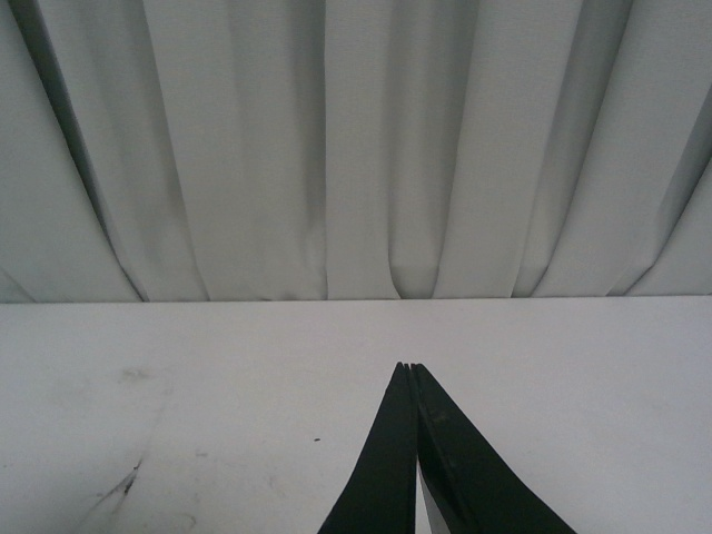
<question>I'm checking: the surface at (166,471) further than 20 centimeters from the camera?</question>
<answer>yes</answer>
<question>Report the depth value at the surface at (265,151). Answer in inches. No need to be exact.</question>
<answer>17 inches</answer>
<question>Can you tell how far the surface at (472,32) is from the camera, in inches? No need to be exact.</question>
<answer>15 inches</answer>
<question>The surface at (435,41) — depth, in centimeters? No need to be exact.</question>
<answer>38 centimeters</answer>
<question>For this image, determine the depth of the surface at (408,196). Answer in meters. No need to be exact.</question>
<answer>0.46 meters</answer>
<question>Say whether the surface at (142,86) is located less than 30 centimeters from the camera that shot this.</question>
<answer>no</answer>
